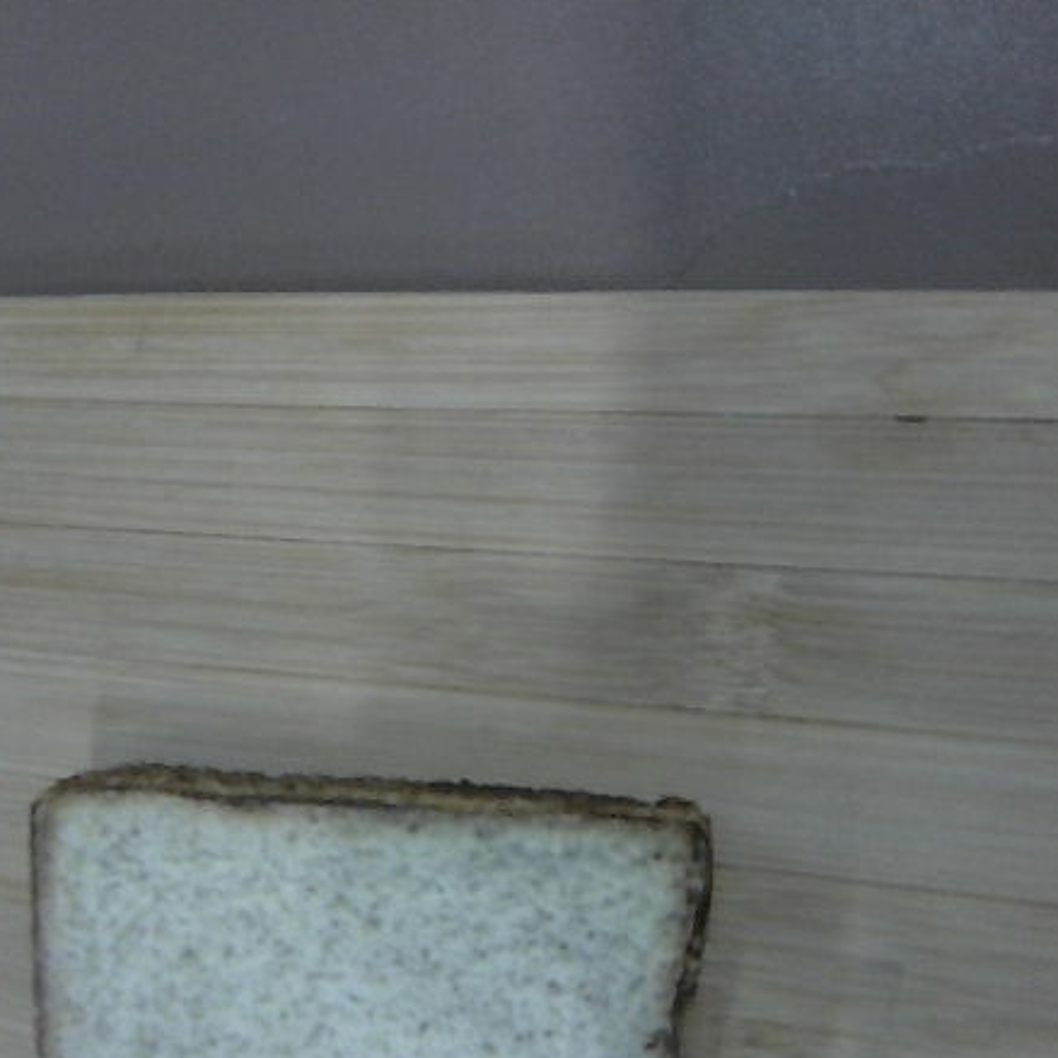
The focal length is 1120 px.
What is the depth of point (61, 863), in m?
0.17
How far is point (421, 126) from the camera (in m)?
0.20
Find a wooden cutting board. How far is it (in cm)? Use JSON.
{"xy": [933, 585], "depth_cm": 16.1}
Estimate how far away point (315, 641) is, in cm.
18.6
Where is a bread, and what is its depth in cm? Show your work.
Pixel: (269, 948)
Edges: (37, 944), (699, 944)
Apparent size = 699 − 37 = 662 px
Actual size ≈ 10.0 cm
Depth = focal length × actual size ÷ apparent size = 1120 × 10.0 ÷ 662 = 16.9 cm
